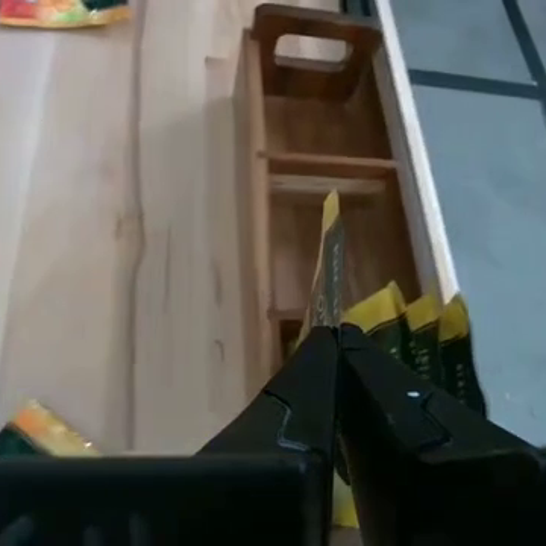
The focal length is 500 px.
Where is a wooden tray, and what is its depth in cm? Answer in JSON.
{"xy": [314, 134], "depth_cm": 29.0}
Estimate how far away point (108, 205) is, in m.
0.250
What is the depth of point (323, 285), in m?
0.128
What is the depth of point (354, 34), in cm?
25.6
